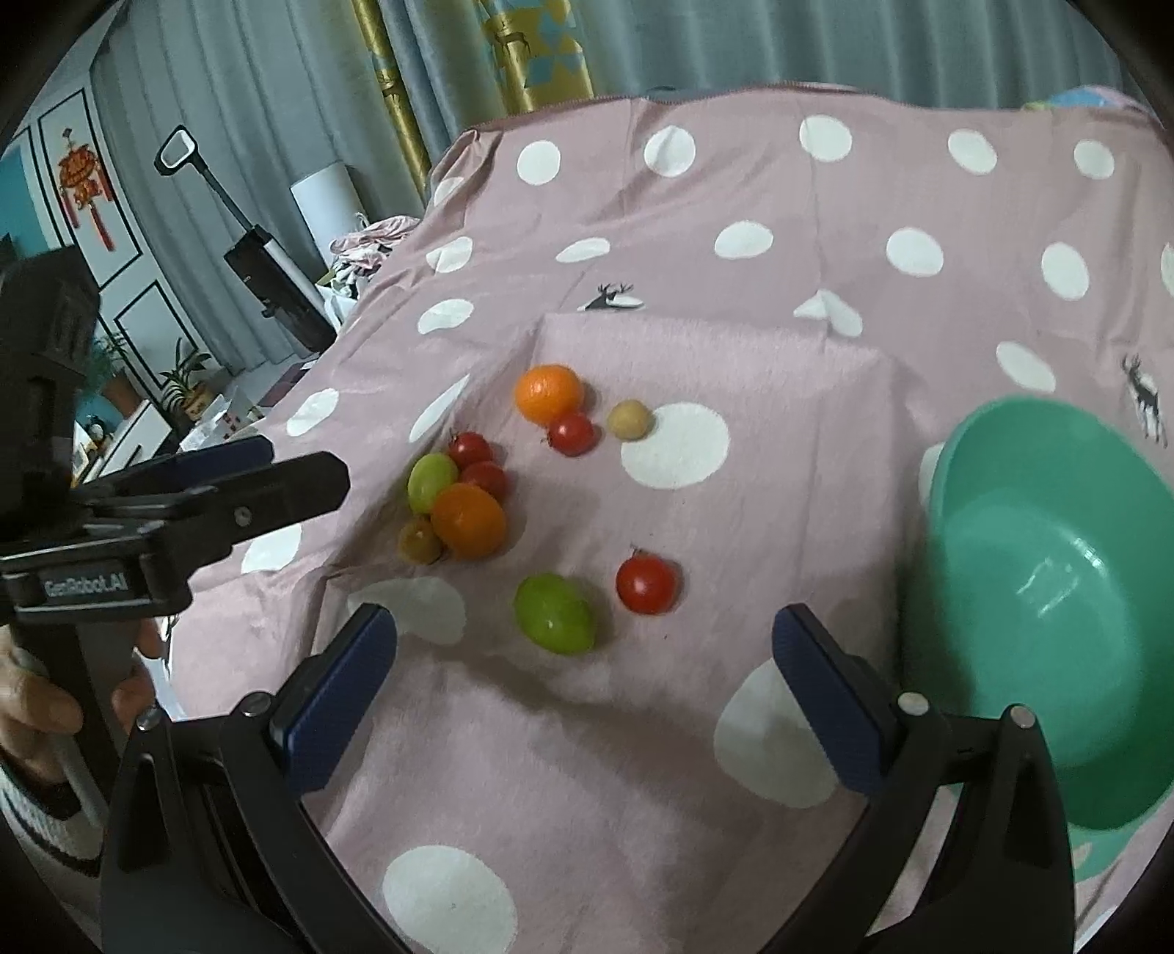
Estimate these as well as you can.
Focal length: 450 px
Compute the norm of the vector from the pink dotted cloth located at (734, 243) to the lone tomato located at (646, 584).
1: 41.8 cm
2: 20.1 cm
1
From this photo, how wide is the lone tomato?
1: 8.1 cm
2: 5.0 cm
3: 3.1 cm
3
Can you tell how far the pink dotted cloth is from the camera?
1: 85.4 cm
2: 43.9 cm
2
